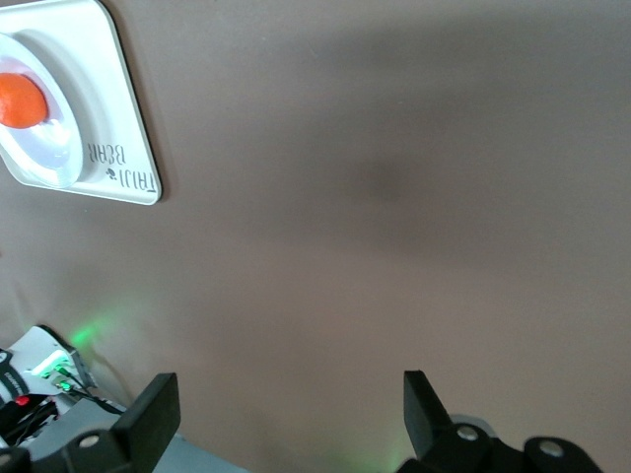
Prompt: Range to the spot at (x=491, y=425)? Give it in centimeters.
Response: 48.4 cm.

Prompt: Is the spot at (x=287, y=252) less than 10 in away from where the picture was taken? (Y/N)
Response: N.

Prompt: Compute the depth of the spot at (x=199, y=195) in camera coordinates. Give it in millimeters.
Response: 524 mm.

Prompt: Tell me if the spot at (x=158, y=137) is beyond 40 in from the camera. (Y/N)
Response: N.

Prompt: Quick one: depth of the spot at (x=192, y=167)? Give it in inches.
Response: 19.8 in.

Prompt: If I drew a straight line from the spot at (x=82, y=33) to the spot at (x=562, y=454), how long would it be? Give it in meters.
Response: 0.607 m.

